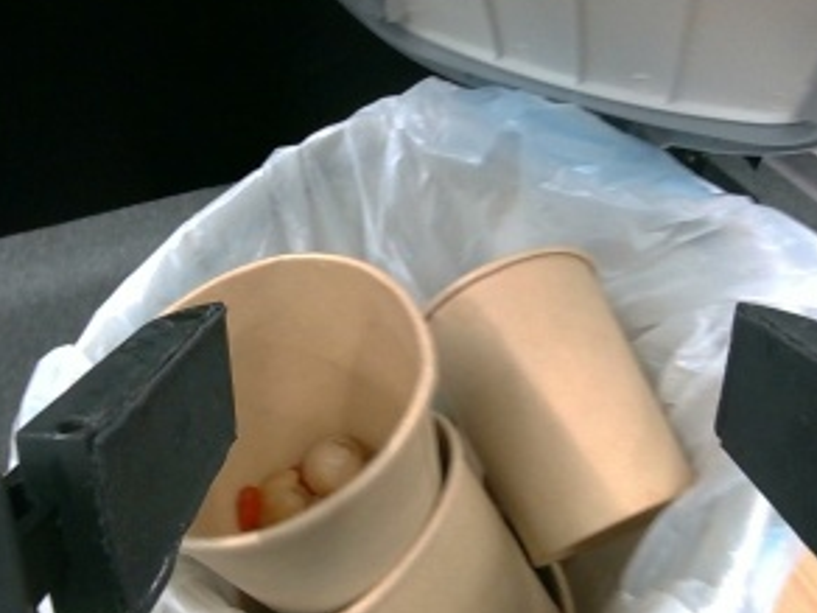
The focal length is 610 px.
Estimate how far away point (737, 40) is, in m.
0.17
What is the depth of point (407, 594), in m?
0.14
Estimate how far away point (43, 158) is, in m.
1.20
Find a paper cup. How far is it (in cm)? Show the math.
Location: (558, 415)
Endpoints: (486, 266), (613, 528)
Apparent size = √((613 - 486)² + (528 - 266)²) = 291 px
Physical size ≈ 8.2 cm
Distance from the camera = focal length × physical size / apparent size = 610 × 8.2 / 291 = 17.2 cm
